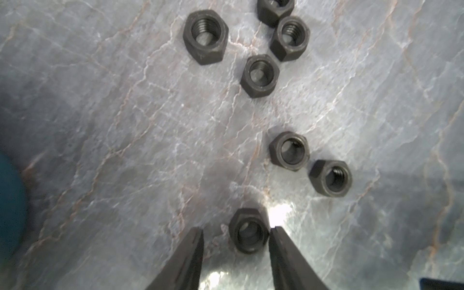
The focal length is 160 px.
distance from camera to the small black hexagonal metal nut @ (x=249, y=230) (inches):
4
